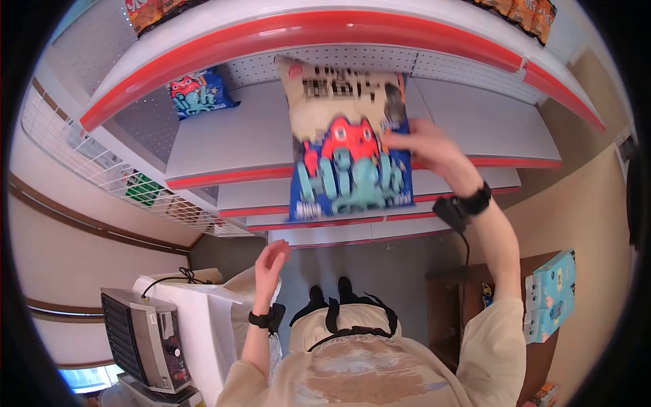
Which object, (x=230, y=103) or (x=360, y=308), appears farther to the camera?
(x=360, y=308)

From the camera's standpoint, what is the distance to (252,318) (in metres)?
0.394

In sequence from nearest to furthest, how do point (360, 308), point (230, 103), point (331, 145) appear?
point (331, 145) < point (230, 103) < point (360, 308)

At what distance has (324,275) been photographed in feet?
4.640

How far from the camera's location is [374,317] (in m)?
0.490

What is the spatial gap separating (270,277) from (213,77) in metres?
0.479

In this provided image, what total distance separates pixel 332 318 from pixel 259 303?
7.61 inches

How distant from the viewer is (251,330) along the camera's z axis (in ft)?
1.257

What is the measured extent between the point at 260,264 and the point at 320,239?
1034 mm

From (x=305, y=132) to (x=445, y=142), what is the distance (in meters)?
0.190

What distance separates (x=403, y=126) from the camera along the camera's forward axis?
0.929 feet

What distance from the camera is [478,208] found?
0.254 m

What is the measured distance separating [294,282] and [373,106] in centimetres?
137.1

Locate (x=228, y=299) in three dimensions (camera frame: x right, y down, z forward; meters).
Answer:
(-0.323, 0.344, 0.588)

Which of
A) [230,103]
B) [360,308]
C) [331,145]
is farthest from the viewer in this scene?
[360,308]

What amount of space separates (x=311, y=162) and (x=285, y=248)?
0.290 m

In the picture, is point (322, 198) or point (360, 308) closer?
point (322, 198)

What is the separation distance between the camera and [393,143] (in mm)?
273

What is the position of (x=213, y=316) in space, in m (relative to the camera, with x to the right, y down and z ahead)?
(-0.365, 0.389, 0.528)

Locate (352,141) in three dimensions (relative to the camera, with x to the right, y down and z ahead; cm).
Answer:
(3.3, -6.7, 24.3)

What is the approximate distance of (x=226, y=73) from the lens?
468 millimetres

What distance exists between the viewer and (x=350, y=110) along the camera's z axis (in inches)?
9.28
